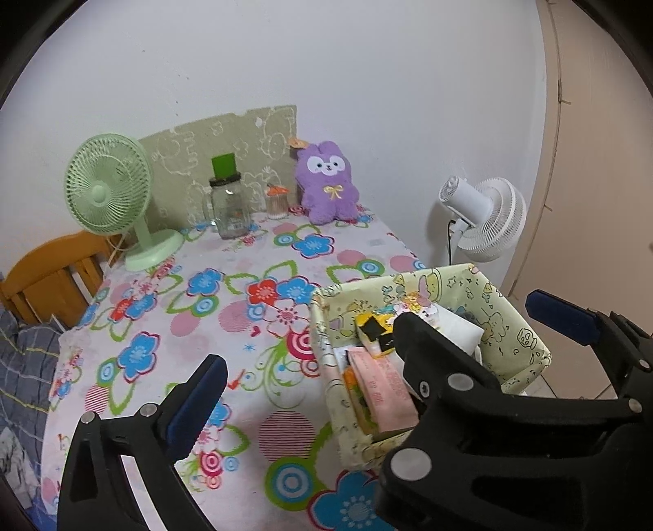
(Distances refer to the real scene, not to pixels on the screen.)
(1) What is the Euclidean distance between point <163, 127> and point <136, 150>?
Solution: about 21 centimeters
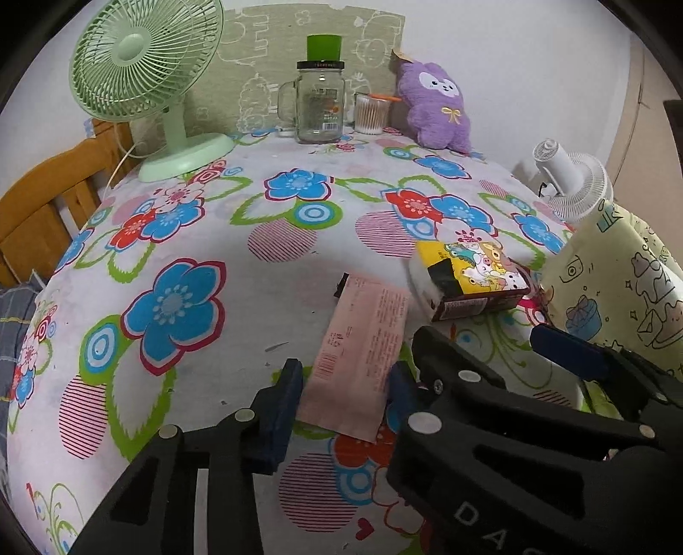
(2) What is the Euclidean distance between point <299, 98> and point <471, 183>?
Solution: about 28 centimeters
